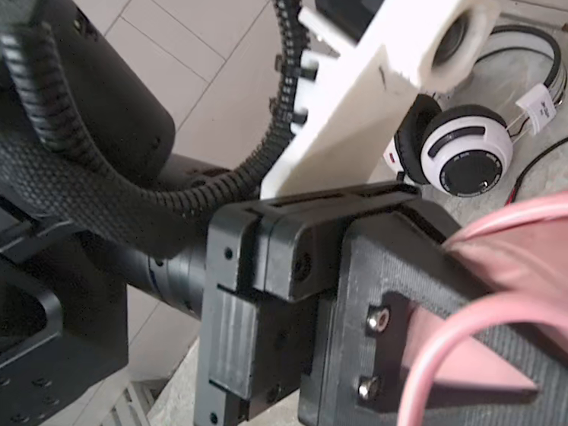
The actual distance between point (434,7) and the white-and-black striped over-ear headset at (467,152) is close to 0.38 metres.
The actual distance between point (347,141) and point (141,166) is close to 0.07 metres.
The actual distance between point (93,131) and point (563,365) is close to 0.16 metres.
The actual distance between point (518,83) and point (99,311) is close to 0.52 metres.
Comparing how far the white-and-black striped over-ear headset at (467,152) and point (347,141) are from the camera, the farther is the white-and-black striped over-ear headset at (467,152).
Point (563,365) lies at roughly 0.13 metres from the camera.
